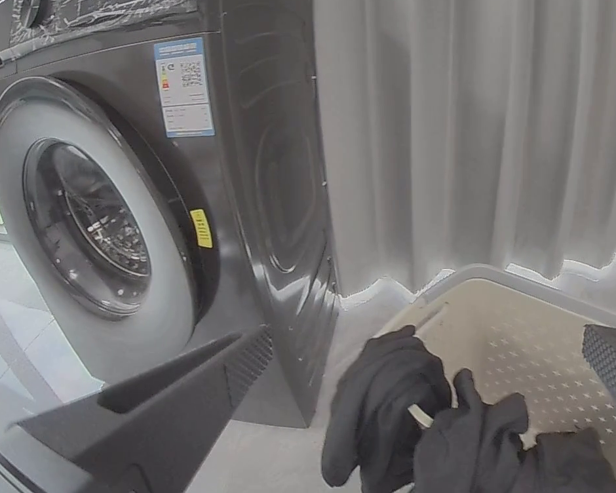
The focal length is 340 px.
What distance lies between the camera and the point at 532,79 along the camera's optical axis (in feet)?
2.079

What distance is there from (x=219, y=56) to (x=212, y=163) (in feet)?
0.406

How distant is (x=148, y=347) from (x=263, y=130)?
0.406 meters

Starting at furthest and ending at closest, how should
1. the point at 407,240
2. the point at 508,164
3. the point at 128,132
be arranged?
the point at 407,240 → the point at 508,164 → the point at 128,132

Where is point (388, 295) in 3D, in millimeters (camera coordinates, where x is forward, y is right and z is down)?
(1006, 228, 148)

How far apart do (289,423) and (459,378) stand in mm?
438

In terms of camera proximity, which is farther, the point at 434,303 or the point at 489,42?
the point at 489,42

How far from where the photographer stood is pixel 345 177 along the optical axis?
83.1cm

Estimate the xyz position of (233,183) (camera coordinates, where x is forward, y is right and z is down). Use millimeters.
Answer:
(428, -93, -74)

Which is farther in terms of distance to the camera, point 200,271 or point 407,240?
point 407,240

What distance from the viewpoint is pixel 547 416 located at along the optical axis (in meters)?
0.511

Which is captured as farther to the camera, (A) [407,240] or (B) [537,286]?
(A) [407,240]

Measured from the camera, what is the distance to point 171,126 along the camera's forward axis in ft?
1.310

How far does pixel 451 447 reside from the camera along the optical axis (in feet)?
0.982

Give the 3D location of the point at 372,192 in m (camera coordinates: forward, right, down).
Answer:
(0.889, 0.167, -0.140)

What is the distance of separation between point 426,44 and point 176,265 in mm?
637

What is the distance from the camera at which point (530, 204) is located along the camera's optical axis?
31.23 inches

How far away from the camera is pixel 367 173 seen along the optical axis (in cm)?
85.7

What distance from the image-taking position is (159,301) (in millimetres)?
515

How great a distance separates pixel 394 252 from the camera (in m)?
0.964

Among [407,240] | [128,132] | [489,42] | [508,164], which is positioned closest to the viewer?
[128,132]

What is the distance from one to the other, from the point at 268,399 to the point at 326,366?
21.5 centimetres

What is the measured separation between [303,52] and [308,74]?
52mm
